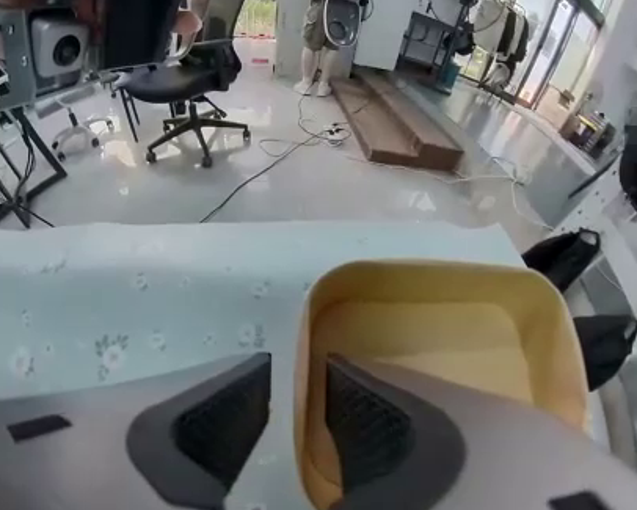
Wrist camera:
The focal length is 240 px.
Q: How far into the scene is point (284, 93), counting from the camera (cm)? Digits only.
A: 194.0
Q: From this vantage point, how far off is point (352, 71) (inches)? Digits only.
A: 87.8
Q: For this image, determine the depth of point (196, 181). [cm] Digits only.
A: 110.6
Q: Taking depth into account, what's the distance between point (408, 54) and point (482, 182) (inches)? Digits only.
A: 89.4
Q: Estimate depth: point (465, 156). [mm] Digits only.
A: 1382
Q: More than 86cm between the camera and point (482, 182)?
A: yep
